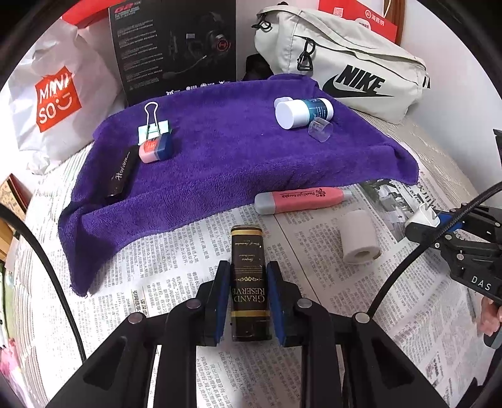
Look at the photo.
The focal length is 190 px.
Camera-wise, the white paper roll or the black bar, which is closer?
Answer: white paper roll
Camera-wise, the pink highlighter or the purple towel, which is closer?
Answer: pink highlighter
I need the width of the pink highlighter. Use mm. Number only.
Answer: 17
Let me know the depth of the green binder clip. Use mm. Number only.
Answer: 195
